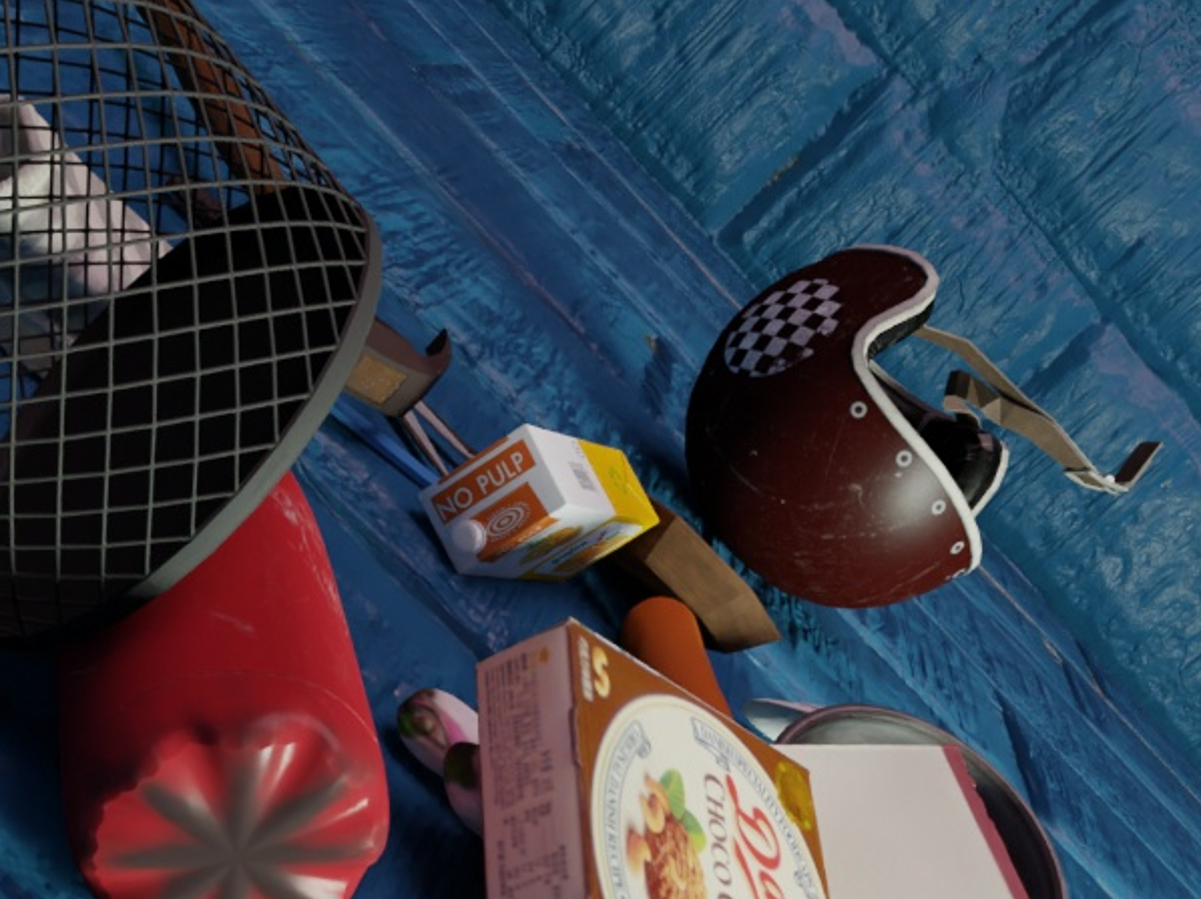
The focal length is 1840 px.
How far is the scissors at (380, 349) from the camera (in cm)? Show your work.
Edge pixels: (197, 188), (445, 473)
Actual size across the line of sight ≈ 18.1 cm
Apparent size = √((445 − 197)² + (473 − 188)²) = 378 px
Distance = focal length × actual size / apparent size = 1840 × 18.1 / 378 = 88.1 cm
